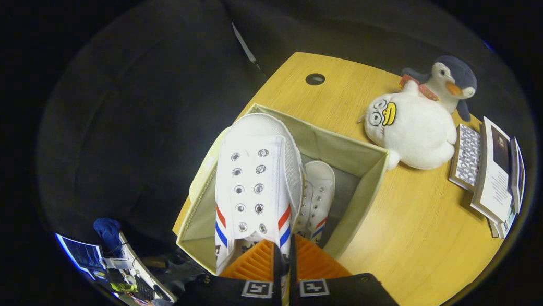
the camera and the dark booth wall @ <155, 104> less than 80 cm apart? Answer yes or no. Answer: yes
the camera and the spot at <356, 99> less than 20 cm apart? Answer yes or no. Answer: no
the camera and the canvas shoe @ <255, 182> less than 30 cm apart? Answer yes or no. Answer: yes
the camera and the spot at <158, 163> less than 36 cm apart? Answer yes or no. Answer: no
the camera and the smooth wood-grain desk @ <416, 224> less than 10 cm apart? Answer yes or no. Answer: no
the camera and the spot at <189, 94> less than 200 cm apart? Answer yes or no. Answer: yes
